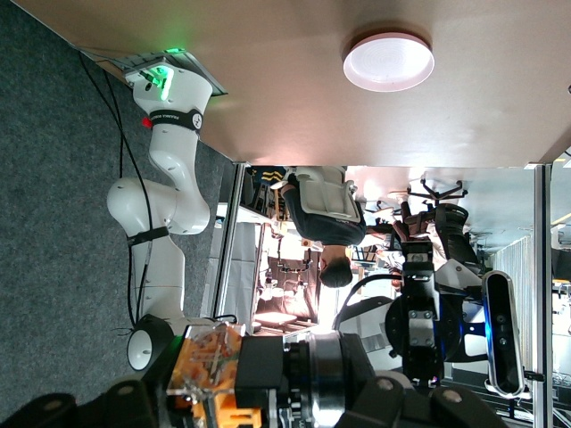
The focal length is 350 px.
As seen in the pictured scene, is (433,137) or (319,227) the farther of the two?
(319,227)

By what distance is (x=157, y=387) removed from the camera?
0.118 metres

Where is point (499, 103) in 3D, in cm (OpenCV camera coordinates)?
(53.5, -28.9, 87.0)

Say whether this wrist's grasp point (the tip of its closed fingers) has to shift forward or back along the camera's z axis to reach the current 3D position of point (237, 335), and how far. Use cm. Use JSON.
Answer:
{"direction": "back", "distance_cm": 2.4}

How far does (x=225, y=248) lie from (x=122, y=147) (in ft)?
2.165

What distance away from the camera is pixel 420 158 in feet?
4.250

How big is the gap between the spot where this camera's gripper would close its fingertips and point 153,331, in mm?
528

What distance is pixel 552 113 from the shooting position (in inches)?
34.90

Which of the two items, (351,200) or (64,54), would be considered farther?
(351,200)

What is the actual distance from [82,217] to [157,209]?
33.8 centimetres

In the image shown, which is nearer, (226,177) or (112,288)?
(112,288)

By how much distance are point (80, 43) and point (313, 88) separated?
0.561m

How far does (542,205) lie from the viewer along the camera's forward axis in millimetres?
1196

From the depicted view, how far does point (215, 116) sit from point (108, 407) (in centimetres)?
110.8

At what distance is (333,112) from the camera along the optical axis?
101.1cm

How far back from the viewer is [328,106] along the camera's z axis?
3.206 feet

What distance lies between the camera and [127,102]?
3.408 feet

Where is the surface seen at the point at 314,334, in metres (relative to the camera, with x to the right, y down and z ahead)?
(0.011, 0.048, 0.142)

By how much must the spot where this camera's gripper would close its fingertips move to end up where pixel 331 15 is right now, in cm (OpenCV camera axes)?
(9.0, -43.6, 47.1)

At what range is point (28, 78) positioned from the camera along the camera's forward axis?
777 mm

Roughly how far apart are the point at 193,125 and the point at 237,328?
0.801 m

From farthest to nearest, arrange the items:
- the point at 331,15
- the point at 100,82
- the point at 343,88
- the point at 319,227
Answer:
the point at 319,227, the point at 100,82, the point at 343,88, the point at 331,15

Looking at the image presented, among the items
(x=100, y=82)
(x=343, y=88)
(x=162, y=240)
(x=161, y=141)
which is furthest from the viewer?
(x=100, y=82)

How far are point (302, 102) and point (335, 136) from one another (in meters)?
0.250

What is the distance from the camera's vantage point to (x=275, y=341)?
0.138 m

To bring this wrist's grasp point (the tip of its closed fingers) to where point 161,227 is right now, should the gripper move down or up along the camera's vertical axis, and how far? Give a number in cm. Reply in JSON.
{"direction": "up", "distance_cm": 4.0}

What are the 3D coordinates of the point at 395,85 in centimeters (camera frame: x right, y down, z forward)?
(25.2, -31.2, 81.0)
